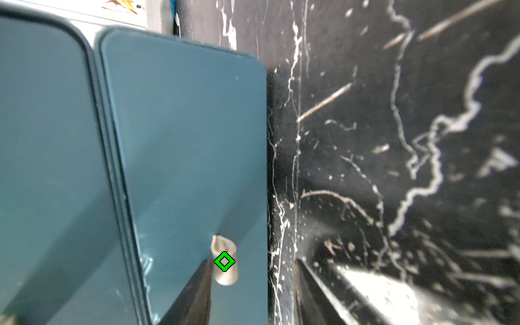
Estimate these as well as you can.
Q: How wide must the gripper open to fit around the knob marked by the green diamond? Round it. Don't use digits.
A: One centimetre
